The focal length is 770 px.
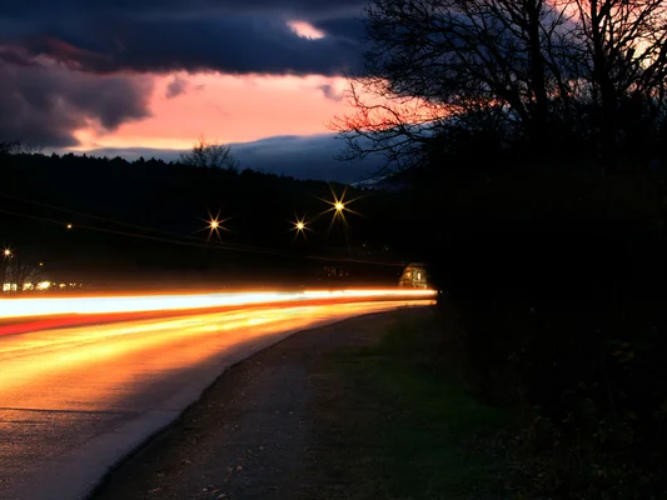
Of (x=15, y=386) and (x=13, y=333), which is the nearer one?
(x=15, y=386)

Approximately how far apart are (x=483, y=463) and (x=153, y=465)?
327cm

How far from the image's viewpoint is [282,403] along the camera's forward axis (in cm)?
1173

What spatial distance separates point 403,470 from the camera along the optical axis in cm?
729

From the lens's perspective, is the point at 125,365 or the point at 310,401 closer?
the point at 310,401

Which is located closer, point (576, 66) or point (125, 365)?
point (576, 66)

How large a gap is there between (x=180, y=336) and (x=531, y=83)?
17.3 meters

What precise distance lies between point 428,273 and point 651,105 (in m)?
5.35

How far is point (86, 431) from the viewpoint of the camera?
9115mm

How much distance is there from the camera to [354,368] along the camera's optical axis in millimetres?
16348

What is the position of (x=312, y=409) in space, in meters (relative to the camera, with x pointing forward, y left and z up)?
(11.10, 0.31, -2.29)

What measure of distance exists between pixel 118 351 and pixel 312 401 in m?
9.32

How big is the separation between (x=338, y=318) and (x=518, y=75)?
29.9 m

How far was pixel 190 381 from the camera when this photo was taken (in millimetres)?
14391

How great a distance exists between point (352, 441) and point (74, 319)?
87.4 feet

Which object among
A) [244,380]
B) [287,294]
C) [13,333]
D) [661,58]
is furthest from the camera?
[287,294]

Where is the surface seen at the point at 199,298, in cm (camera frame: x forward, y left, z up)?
(5061, 878, -316)

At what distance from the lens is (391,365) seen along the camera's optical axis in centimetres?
1645

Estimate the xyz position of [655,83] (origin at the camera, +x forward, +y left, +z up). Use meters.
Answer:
(9.10, -3.77, 1.96)

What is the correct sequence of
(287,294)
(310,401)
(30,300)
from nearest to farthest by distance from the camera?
(310,401) < (30,300) < (287,294)

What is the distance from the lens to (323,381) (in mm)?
14280

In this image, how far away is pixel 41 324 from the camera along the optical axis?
2883cm

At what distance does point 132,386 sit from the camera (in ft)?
43.4
